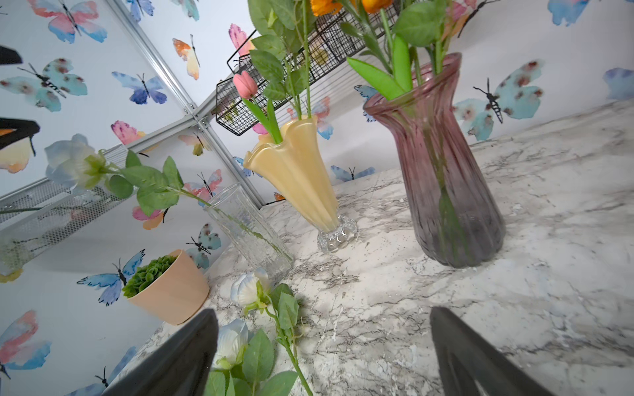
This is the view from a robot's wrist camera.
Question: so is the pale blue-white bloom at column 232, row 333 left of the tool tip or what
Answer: yep

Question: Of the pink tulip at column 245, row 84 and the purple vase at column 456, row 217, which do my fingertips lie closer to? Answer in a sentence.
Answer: Of the pink tulip at column 245, row 84 and the purple vase at column 456, row 217, the manipulator's fingertips sit nearer to the purple vase.

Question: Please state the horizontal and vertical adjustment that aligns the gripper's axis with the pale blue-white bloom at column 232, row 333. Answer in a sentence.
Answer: To center the pale blue-white bloom at column 232, row 333 on the tool axis, the gripper moves 0.130 m left and 0.229 m down.

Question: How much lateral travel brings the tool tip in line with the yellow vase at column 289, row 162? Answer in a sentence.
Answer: The left/right displacement of the yellow vase at column 289, row 162 relative to the tool tip is 0.048 m left.

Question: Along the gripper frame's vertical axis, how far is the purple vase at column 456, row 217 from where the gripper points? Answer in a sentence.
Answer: In the gripper frame, the vertical correction needed to align with the purple vase at column 456, row 217 is 0.042 m down.

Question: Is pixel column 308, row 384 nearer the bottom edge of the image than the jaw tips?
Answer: Yep.

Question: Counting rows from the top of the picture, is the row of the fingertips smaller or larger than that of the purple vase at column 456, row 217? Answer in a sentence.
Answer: The row number is larger for the fingertips.

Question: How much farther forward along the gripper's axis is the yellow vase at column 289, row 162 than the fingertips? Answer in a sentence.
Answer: The approach depth from the fingertips to the yellow vase at column 289, row 162 is about 0.264 m.

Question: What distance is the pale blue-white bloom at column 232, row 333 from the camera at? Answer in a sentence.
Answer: The pale blue-white bloom at column 232, row 333 is at a depth of 0.329 m.

